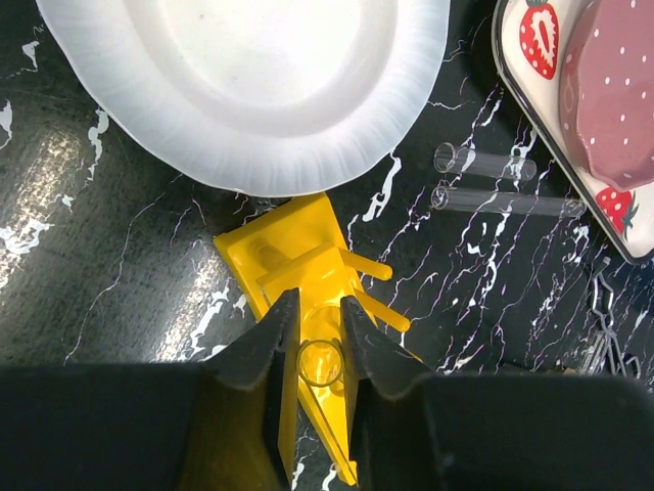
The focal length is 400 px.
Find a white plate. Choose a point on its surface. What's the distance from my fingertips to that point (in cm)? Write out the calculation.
Where the fingertips would meet: at (323, 301), depth ≈ 14.9 cm
White plate: at (264, 97), depth ≈ 22.8 cm
Ahead = object depth − fingertip depth = 22.8 − 14.9 = 7.9 cm
Right of the fingertips ≈ -3.5 cm
Down from the fingertips ≈ -10.6 cm
Total distance = √(ahead² + right² + down²) = √(7.9² + (-3.5)² + (-10.6)²) = 13.7 cm
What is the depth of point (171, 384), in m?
0.033
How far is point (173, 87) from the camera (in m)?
0.190
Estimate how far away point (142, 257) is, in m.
0.230
